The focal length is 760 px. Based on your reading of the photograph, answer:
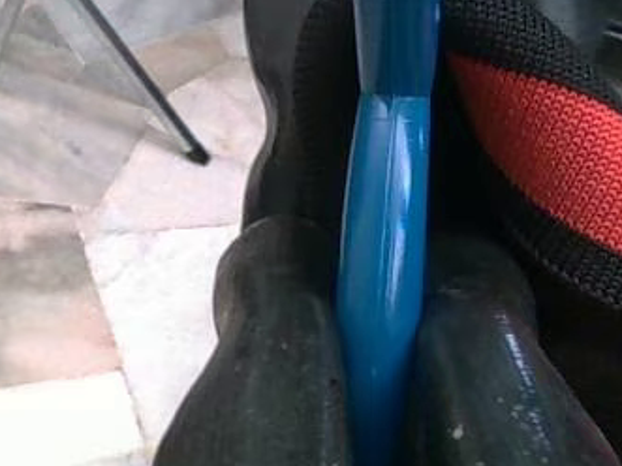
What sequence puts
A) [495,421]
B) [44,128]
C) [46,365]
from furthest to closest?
[44,128] → [46,365] → [495,421]

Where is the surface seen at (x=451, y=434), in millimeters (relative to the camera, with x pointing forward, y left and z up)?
(62, -12, -17)

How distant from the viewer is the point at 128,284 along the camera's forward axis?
0.999m

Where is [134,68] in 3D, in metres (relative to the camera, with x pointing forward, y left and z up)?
(1.068, 0.251, 0.232)

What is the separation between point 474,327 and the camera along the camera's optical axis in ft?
0.240

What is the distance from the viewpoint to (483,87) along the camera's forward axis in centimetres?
9.1

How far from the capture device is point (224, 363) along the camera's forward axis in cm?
6.8

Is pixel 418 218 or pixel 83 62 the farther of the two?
pixel 83 62

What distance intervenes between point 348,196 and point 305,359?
0.068 feet

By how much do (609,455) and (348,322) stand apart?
2.7 cm

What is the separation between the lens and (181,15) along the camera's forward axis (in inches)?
54.06

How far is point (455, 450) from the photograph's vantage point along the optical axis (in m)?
0.062

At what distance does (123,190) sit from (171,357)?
0.291 meters

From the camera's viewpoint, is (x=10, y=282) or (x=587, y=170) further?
(x=10, y=282)

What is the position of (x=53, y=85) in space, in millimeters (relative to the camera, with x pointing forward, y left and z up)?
(1239, 425, 242)

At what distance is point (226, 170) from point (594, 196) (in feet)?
3.506

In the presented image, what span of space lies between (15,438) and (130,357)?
0.521 feet

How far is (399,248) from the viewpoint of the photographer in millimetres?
78

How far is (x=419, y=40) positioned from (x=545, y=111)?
0.021 meters

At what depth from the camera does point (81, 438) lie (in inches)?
33.94

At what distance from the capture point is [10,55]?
50.29 inches

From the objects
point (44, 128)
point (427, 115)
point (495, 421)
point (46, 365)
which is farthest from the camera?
point (44, 128)

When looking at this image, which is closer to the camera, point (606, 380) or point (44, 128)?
point (606, 380)
